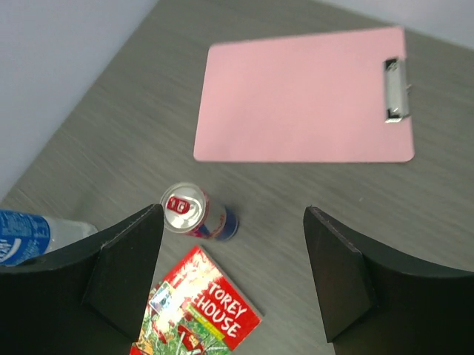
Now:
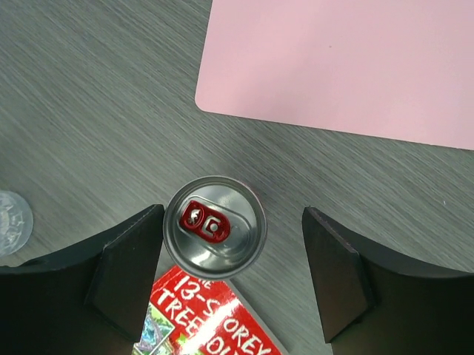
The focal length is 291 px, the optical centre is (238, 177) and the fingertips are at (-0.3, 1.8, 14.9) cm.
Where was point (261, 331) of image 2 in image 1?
[239, 297]
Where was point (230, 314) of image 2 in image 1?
[219, 286]
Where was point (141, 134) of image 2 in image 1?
[162, 180]
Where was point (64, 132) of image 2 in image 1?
[118, 184]
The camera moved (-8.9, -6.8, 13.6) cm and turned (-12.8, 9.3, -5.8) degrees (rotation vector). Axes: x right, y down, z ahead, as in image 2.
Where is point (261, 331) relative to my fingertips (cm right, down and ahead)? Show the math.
Same point in image 1: (239, 297)
Lens distortion: small
With the camera's turn undone = (239, 297) rotated by (12.8, -9.3, 5.8) degrees = (184, 225)
Shift in y = 225 − 331 = -106 px
Pixels from centre = 225 − 177 = 48 px
Depth = (focal length × move down − pixels from centre × move ahead) ÷ shift = (291 × (-6.8) − 48 × 13.6) ÷ (-106) = (-1978.8 − 652.8) ÷ (-106) = -2631.6 ÷ (-106) = 24.8 cm
Right of the camera ≈ 2.0 cm
Down from the camera ≈ 13.3 cm
From the fingertips = (right, down, depth) − fingertips = (2.0, 13.3, 24.8) − (-0.3, 1.8, 14.9) = (2.3, 11.5, 9.9) cm
Between the fingers? no
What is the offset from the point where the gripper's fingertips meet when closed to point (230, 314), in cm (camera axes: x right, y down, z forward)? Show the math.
Same point in image 1: (219, 286)
Lens distortion: small
With the camera's turn undone = (219, 286) rotated by (12.8, -9.3, 5.8) degrees = (165, 214)
Shift in y = 214 − 314 = -100 px
Pixels from centre = 214 − 177 = 37 px
Depth = (focal length × move down − pixels from centre × move ahead) ÷ shift = (291 × (-6.8) − 37 × 13.6) ÷ (-100) = (-1978.8 − 503.2) ÷ (-100) = -2482 ÷ (-100) = 24.8 cm
Right of the camera = (x − centre x) × depth ÷ focal length = (230 − 238) × 24.8 ÷ 291 = -0.7 cm
Down from the camera = (y − centre y) × depth ÷ focal length = (314 − 177) × 24.8 ÷ 291 = 11.7 cm
From the fingertips = (right, down, depth) − fingertips = (-0.7, 11.7, 24.8) − (-0.3, 1.8, 14.9) = (-0.4, 9.9, 9.9) cm
Between the fingers? no
